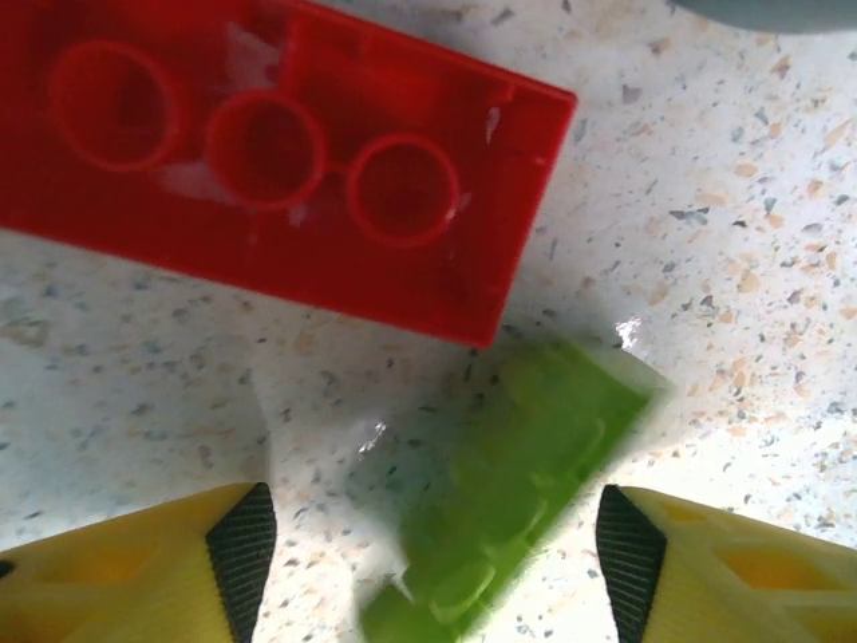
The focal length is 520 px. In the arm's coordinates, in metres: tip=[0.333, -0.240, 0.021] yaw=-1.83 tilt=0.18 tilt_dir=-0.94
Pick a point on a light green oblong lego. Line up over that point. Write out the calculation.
Light green oblong lego: at (569, 402)
Where the gripper would land: (435, 512)
Offset right in the picture ~ 0.021 m
Offset up in the picture ~ 0.023 m
Picture right, in the arm's axes = (cos(yaw), sin(yaw)) = (cos(-1.83), sin(-1.83)) = (-0.256, -0.967)
Picture up, in the arm's axes = (-sin(yaw), cos(yaw)) = (0.967, -0.256)
Move = offset right * picture right + offset up * picture up = 0.021 * (-0.256, -0.967) + 0.023 * (0.967, -0.256) = (0.017, -0.026) m
Goal = tip + move = (0.333, -0.240) + (0.017, -0.026) = (0.350, -0.266) m
Distance to move = sqrt(0.017**2 + (-0.026)**2) = 0.031 m
Lined up to begin with (within 0.02 m)? 0.031 >= 0.02, so no
